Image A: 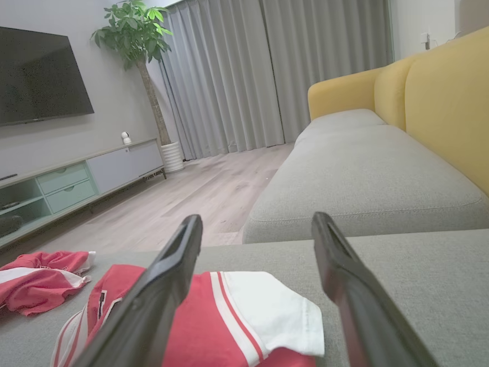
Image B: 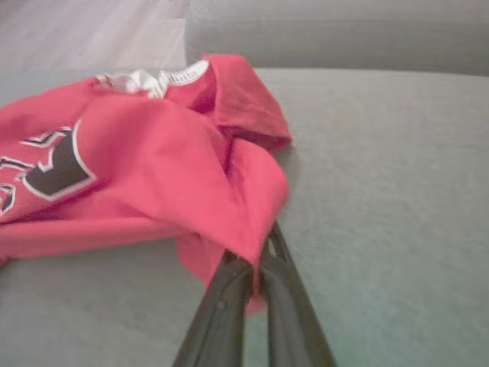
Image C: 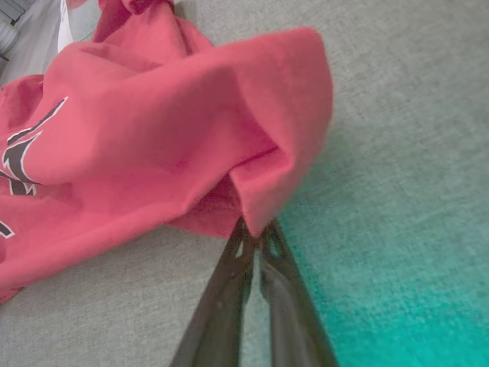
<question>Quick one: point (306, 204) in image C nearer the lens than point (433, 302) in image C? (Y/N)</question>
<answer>N</answer>
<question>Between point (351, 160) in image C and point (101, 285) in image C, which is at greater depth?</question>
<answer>point (101, 285) in image C</answer>
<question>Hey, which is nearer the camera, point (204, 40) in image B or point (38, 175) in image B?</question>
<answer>point (38, 175) in image B</answer>
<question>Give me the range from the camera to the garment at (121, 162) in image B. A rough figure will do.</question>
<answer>approximately 0.2 m</answer>
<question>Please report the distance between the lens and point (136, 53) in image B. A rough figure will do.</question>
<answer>approximately 1.1 m</answer>
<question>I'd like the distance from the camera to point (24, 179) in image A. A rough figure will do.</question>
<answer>approximately 1.9 m</answer>
